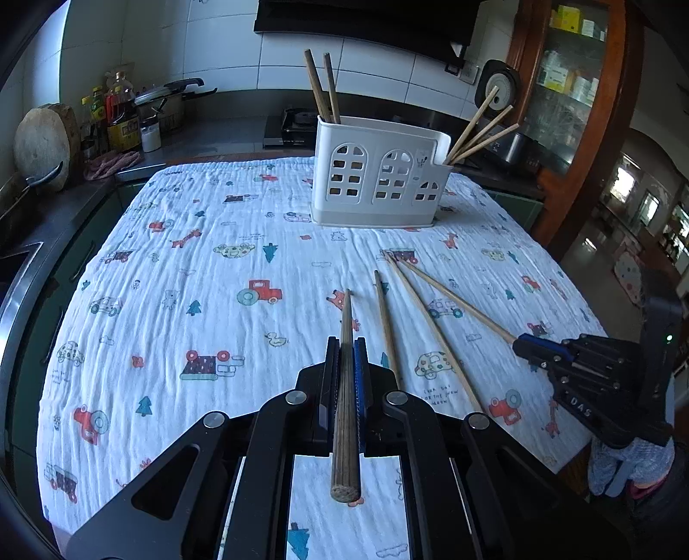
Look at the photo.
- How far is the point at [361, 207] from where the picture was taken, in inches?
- 13.9 in.
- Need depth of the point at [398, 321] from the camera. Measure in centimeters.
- Maybe 26.1 cm.
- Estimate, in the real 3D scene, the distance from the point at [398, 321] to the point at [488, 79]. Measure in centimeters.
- Close to 121.7 cm.
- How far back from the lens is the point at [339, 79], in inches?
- Roughly 35.2 in.
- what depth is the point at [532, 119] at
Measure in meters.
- It's 0.915 m away.
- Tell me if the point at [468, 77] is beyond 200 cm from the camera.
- no
